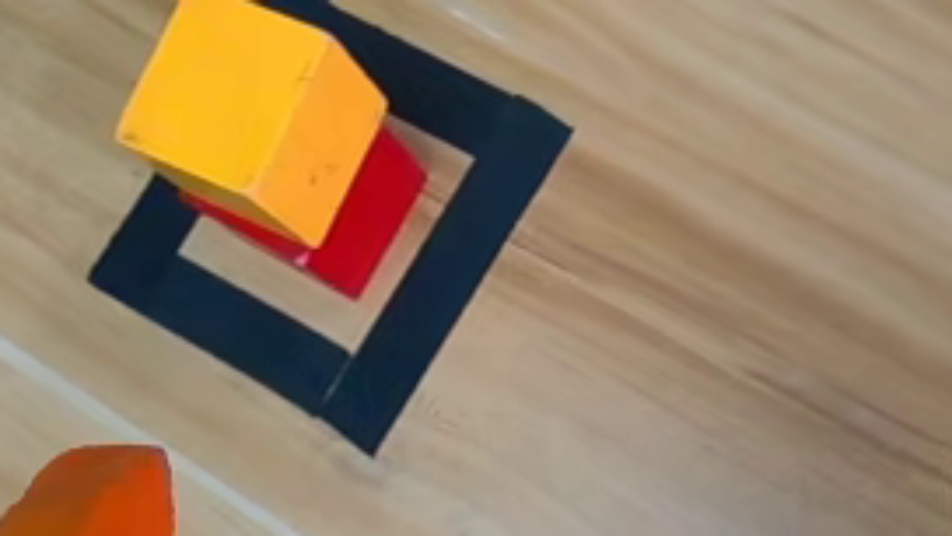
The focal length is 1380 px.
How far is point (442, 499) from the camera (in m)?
0.358
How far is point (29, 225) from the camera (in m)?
0.397
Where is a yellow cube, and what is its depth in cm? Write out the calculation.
Pixel: (253, 106)
Opposite edges: (151, 59), (357, 163)
Apparent size = sqrt((357 - 151)**2 + (163 - 59)**2) = 231 px
Real size ~ 5.1 cm
Depth = focal length * real size / apparent size = 1380 * 5.1 / 231 = 30.5 cm
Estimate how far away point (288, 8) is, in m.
0.390
